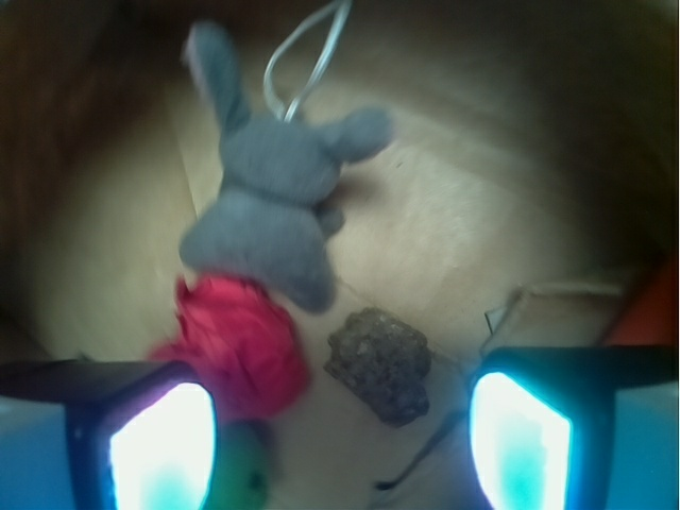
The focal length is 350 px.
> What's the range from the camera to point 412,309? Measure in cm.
Roughly 13.3 centimetres.
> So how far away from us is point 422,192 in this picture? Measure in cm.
Roughly 13.4 centimetres.
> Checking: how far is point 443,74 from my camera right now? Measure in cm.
Roughly 12.7 centimetres.
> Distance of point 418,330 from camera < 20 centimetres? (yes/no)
Yes.
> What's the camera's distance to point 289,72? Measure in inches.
Roughly 5.5 inches.
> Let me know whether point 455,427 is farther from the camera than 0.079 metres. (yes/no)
Yes.
